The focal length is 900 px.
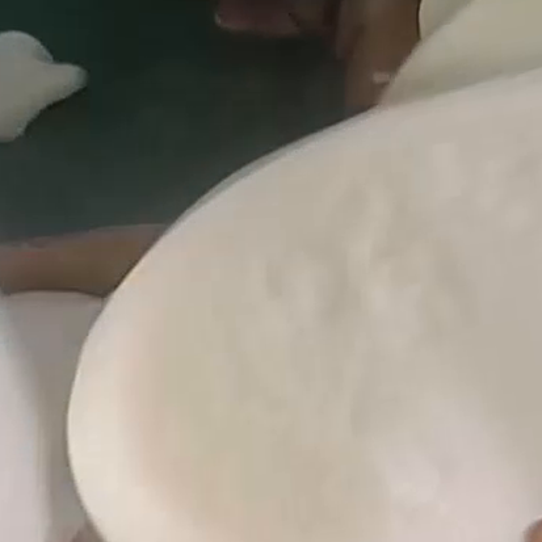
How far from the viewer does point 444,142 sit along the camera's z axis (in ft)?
0.942

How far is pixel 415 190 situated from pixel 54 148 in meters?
1.595

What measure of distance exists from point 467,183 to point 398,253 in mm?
34

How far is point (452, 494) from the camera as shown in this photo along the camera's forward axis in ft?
1.036

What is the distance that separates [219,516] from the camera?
0.314m

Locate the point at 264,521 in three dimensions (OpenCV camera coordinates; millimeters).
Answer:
(-1, 84, 315)

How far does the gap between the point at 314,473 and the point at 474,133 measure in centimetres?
12.7

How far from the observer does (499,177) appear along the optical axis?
0.943ft

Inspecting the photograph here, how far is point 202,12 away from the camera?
149.5 centimetres

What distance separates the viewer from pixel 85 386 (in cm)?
30.7

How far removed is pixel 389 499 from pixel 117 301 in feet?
0.374

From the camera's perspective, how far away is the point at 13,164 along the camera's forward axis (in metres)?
1.793

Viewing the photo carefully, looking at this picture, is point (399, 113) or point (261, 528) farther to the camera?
point (261, 528)

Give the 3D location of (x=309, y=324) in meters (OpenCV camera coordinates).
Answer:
(0.013, 0.018, 0.308)

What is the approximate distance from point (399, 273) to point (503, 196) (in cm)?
4.4

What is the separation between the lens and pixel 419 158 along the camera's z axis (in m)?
0.290

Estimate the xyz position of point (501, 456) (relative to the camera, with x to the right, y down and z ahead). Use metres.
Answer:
(0.080, 0.064, 0.310)

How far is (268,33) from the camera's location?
1.523 metres

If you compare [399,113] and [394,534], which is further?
[394,534]

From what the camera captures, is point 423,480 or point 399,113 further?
point 423,480

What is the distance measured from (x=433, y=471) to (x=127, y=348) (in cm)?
11.2
